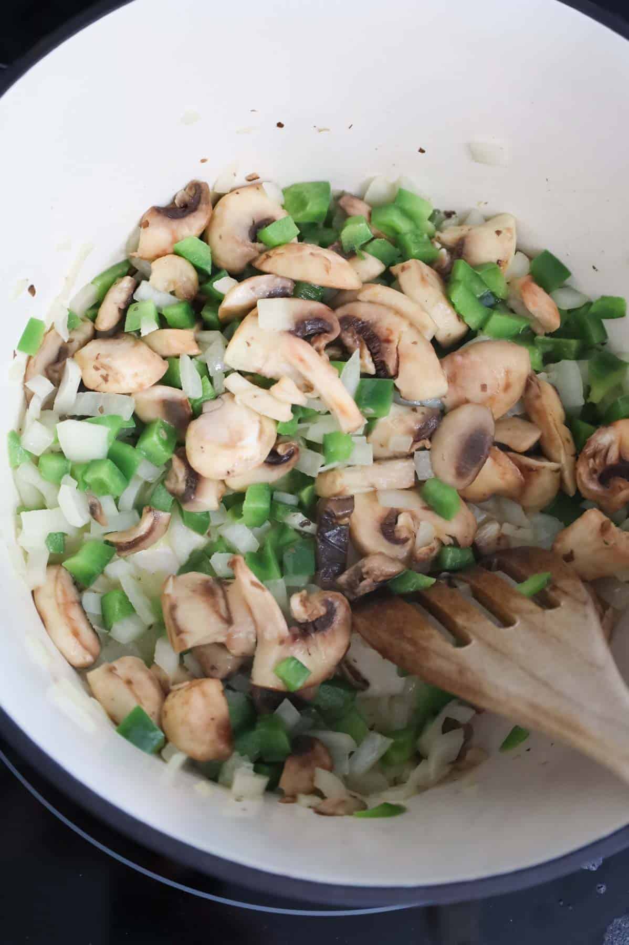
The browned mushroom slice at <552, 428> sits 36.6 centimeters from the camera.
As the crow flies, the browned mushroom slice at <552, 428> to the sliced mushroom at <292, 367> is 8.4 centimeters.
The 3D distance between the surface at <512, 511> and the surface at <422, 481> comes to 3.1 centimeters.
The camera is separated from the sliced mushroom at <292, 367> by 35.2 centimeters.
From the lens, the surface at <512, 511> is about 37.1 centimeters away.
In the real scene, the surface at <90, 546> and the surface at <540, 390> are separated by 14.7 centimeters, point to point.
